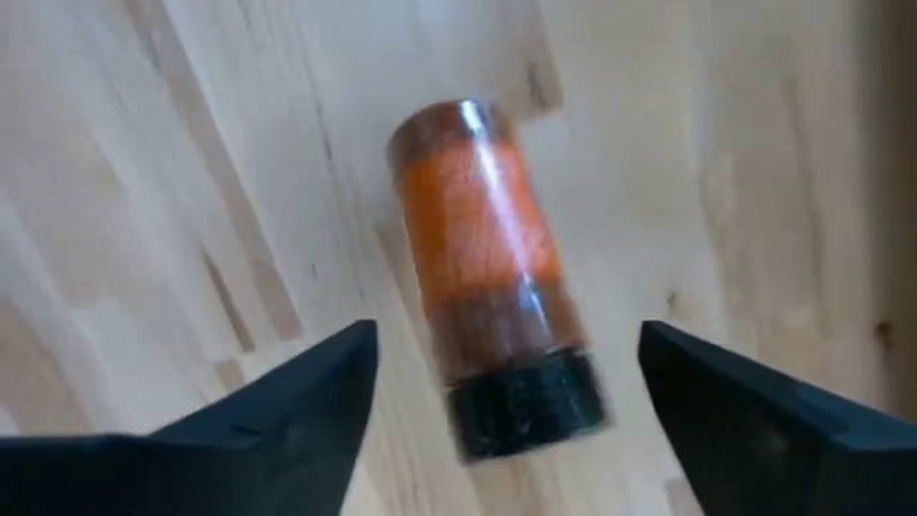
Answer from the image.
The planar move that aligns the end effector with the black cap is 0.01 m to the right and 0.02 m down.
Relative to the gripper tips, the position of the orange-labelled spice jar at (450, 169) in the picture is higher.
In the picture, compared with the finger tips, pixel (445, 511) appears lower.
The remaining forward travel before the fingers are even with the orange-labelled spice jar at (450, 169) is 0.04 m.
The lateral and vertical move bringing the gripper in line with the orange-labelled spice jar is 0.02 m to the left and 0.03 m up.
